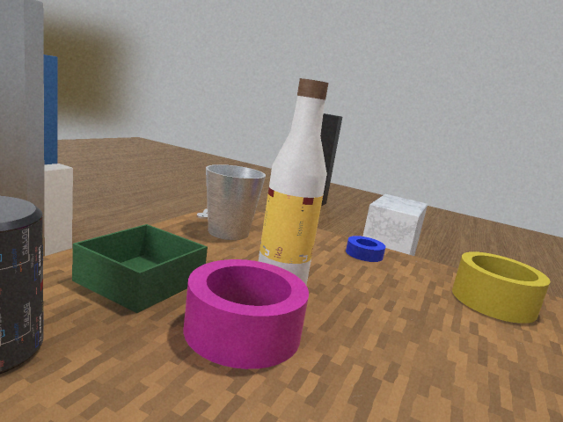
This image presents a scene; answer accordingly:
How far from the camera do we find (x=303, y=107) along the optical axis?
16.41 inches

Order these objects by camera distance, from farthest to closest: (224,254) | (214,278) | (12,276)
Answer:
1. (224,254)
2. (214,278)
3. (12,276)

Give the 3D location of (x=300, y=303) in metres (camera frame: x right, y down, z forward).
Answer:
(0.016, 0.078, 0.345)

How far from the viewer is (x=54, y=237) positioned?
2.094 meters

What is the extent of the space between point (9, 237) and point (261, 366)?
7.98 inches

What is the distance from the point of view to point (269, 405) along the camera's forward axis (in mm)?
294

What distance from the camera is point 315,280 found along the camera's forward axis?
1.675ft

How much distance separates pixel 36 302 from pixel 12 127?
58.66 inches

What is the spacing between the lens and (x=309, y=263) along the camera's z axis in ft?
1.519

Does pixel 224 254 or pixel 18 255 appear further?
pixel 224 254

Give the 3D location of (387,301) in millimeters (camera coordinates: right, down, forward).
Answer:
(125, 106, 484)

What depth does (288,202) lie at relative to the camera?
42.7cm

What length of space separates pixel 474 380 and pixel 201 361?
0.236 m

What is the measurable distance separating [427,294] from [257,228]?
0.279 metres

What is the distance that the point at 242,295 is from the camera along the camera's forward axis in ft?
1.347

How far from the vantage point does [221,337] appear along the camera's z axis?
32.3 cm

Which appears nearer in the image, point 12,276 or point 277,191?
point 12,276

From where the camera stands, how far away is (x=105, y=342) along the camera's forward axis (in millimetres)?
334

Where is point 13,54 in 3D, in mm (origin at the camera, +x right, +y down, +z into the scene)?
(-925, -539, 1422)

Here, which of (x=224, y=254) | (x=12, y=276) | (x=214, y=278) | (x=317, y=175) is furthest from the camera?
(x=224, y=254)

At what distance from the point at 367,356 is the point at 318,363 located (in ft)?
0.163

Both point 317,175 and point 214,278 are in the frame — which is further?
point 317,175

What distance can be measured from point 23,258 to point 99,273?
0.127m
